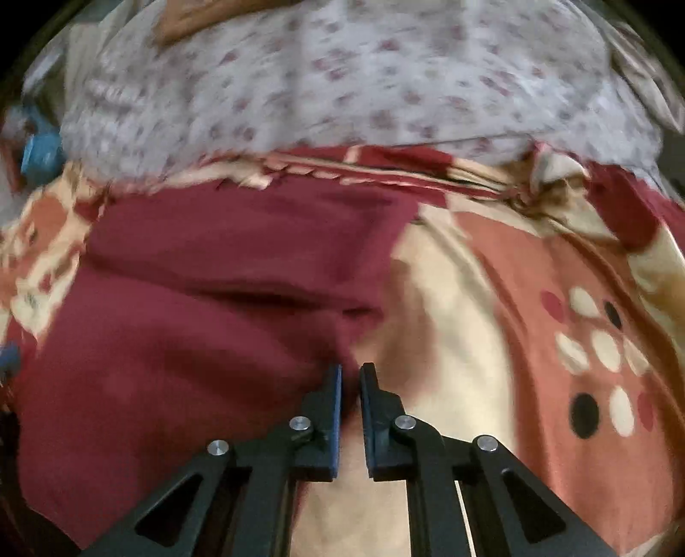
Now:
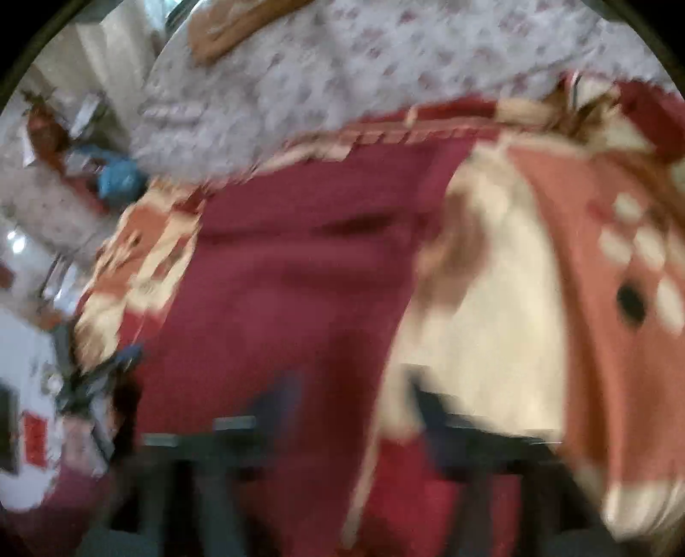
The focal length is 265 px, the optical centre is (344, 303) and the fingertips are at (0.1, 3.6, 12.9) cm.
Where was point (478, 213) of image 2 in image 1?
[422, 295]
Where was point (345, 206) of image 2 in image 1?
[258, 256]
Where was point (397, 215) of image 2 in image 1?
[320, 285]
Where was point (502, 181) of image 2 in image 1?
[451, 256]
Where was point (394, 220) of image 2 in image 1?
[316, 291]
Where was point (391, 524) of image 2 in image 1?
out of view
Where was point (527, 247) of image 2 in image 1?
[480, 347]
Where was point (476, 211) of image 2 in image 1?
[420, 291]
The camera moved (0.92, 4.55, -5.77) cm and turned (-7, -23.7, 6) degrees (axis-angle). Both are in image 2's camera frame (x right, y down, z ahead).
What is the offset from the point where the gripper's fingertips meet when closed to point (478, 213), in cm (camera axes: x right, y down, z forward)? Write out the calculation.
Same point in image 1: (422, 295)
Lens distortion: too large to triangulate
Depth by eye ≈ 21.8 cm
Right of the camera ≈ 12.7 cm
Down from the camera ≈ -8.5 cm
Offset = (right, down, depth) − fingertips = (12.7, -8.5, 21.8) − (0.1, 3.6, 12.9) = (12.6, -12.1, 8.9) cm
Between the fingers? no
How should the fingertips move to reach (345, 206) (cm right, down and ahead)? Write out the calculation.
Same point in image 1: (258, 256)
Lens distortion: too large to triangulate
Depth by eye ≈ 28.5 cm
Right of the camera ≈ 0.0 cm
Down from the camera ≈ -10.9 cm
Offset = (right, down, depth) − fingertips = (0.0, -10.9, 28.5) − (0.1, 3.6, 12.9) = (-0.1, -14.5, 15.6) cm
Between the fingers? no
